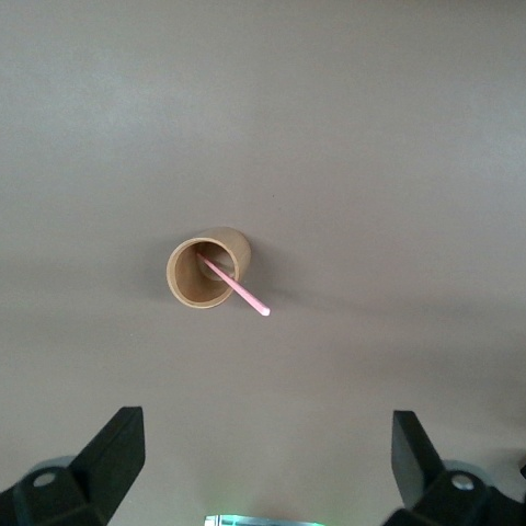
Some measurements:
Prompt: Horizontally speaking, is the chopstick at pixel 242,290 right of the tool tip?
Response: no

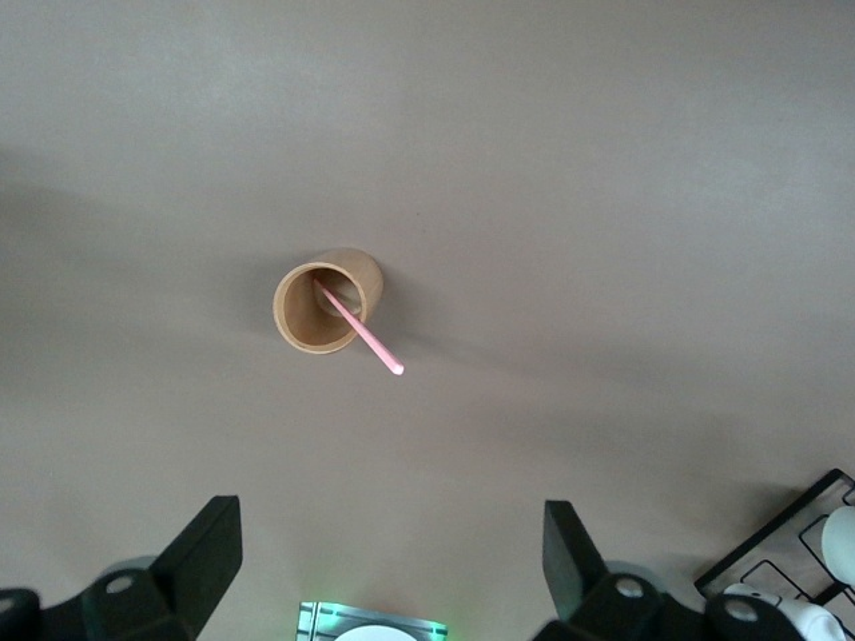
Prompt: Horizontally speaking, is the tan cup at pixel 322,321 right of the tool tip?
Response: no

